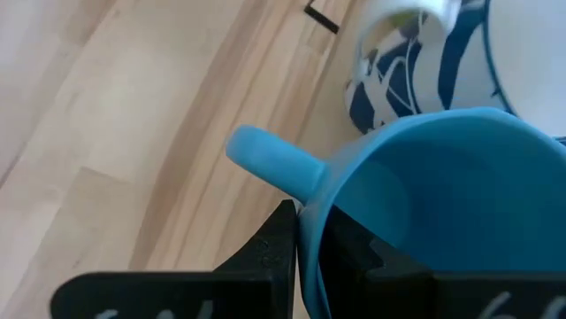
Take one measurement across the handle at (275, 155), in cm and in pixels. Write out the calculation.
True size ≈ 1.6 cm
Edge pixels: (263, 180), (284, 140)
Apparent size = √((284 − 263)² + (180 − 140)²) = 45 px
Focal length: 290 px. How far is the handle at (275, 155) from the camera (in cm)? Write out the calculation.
Distance from the camera = focal length × true size ÷ apparent size = 290 × 1.6 ÷ 45 = 10.3 cm
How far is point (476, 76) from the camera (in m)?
0.114
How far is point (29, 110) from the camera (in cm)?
25.9
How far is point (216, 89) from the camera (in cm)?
32.4
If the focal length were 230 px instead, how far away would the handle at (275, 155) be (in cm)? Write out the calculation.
Distance from the camera = focal length × true size ÷ apparent size = 230 × 1.6 ÷ 45 = 8.2 cm
